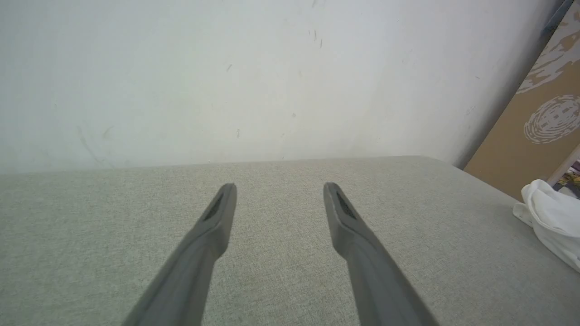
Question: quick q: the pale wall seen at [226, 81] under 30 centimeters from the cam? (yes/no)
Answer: no

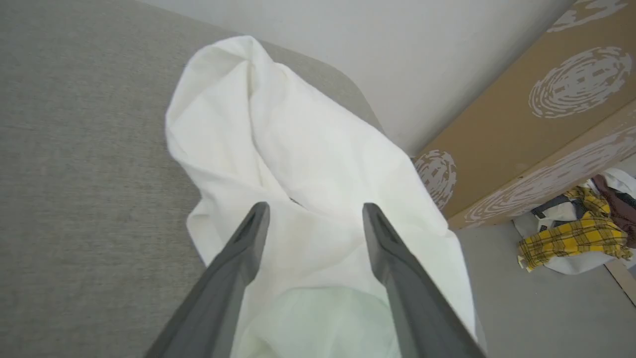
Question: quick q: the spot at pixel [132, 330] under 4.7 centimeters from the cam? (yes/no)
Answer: no

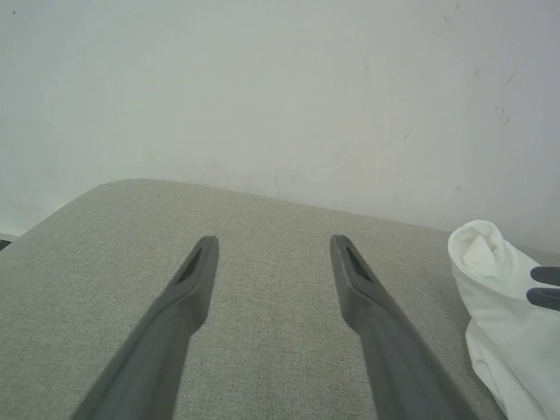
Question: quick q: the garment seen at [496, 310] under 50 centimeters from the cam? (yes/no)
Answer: yes

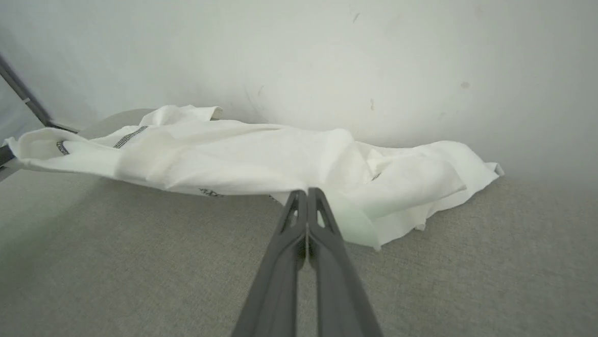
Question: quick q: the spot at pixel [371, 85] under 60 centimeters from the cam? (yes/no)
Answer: yes

